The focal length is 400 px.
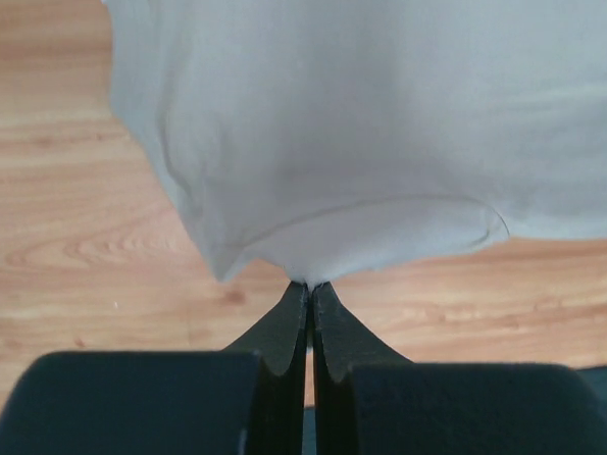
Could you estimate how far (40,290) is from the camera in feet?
1.023

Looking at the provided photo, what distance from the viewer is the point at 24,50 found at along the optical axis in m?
0.270

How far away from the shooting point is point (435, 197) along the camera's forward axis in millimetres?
325

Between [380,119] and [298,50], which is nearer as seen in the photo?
[298,50]

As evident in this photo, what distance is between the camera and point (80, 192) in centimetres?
29.7

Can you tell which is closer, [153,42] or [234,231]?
[153,42]

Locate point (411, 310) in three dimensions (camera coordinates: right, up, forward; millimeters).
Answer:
(96, -74, 351)

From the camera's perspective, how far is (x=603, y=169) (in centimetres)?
32.6

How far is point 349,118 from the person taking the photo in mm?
299

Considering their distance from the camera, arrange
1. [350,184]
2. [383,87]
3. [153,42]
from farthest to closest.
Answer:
1. [350,184]
2. [383,87]
3. [153,42]

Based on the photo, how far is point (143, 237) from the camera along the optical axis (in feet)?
1.017

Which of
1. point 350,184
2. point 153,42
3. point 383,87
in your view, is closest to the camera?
point 153,42

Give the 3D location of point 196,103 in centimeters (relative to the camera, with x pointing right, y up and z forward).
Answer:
(-7.5, 8.7, 28.2)

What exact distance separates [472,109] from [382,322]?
0.193m

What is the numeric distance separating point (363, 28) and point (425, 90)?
0.065 metres

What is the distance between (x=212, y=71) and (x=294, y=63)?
0.189ft

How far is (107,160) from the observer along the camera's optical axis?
293 millimetres

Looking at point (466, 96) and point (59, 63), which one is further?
point (466, 96)

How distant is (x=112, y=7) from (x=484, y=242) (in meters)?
0.333

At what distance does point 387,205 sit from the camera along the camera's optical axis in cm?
32.1

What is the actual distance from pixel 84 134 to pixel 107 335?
0.525ft

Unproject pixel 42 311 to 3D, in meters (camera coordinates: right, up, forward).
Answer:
(-0.206, -0.066, 0.316)

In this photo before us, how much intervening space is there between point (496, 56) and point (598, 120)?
106mm
